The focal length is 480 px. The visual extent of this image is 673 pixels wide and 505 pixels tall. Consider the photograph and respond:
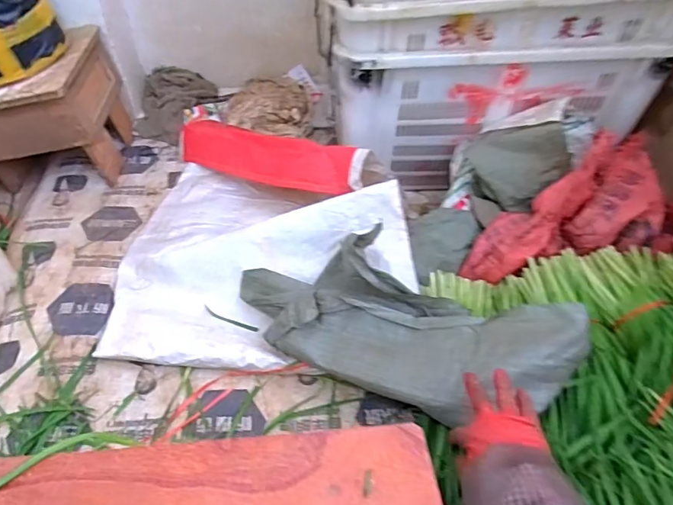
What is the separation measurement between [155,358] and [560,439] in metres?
0.637

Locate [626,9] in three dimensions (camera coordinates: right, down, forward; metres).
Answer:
(0.501, -0.423, 0.881)

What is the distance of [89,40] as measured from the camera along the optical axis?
104.9 cm

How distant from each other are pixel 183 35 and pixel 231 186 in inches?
21.17

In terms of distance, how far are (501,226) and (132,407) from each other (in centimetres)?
73.4

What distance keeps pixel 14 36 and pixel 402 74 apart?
76.8cm

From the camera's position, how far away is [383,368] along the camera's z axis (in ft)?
2.374

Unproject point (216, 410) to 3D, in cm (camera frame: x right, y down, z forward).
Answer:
(-20.2, 26.5, 78.5)

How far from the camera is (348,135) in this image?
1044 millimetres

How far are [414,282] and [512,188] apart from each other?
11.23 inches

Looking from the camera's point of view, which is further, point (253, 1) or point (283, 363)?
point (253, 1)

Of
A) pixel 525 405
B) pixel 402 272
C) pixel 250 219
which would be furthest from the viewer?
pixel 250 219

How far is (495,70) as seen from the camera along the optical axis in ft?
3.063

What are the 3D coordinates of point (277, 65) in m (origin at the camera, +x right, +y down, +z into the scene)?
(-0.182, -0.571, 1.451)

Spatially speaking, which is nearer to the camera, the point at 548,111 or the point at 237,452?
the point at 237,452

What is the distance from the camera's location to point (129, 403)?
0.789 metres

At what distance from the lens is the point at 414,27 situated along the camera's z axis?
0.864 m

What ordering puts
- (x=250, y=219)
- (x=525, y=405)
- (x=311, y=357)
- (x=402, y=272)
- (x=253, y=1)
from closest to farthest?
(x=525, y=405) → (x=311, y=357) → (x=402, y=272) → (x=250, y=219) → (x=253, y=1)

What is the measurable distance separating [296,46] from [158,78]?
16.58 inches

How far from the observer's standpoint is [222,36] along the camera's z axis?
138.1 centimetres

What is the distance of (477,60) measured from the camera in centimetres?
91.4

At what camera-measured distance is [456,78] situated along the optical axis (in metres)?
0.945

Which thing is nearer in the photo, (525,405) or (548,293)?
(525,405)
